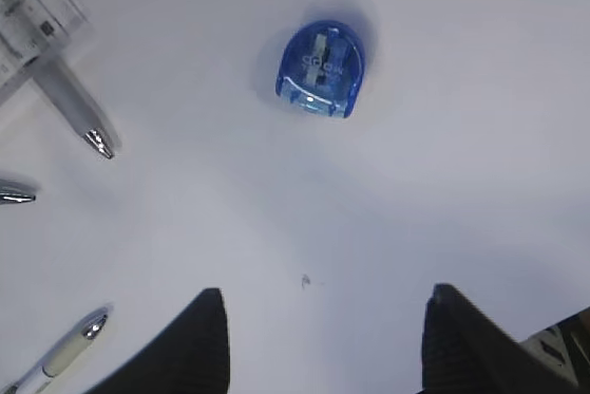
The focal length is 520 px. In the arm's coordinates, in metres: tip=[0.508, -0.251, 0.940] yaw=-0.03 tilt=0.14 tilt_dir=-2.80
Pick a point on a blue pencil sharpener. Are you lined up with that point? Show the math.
Blue pencil sharpener: pixel (322, 68)
Spot straight below the gripper: (354, 111)
Gap right in the picture ≈ -0.014 m
Gap up in the picture ≈ 0.024 m
Picture right, in the arm's axes = (cos(yaw), sin(yaw)) = (cos(-0.03), sin(-0.03)) = (1.000, -0.030)
Picture up, in the arm's axes = (-sin(yaw), cos(yaw)) = (0.030, 1.000)
Move = gap right × picture right + gap up × picture up = -0.014 × (1.000, -0.030) + 0.024 × (0.030, 1.000) = (-0.013, 0.024) m
Target = tip + move = (0.508, -0.251) + (-0.013, 0.024) = (0.495, -0.227) m
Length of the move = √((-0.013)² + 0.024²) = 0.027 m
Lined up (within 0.02 m)? 0.027 ≥ 0.02, so no
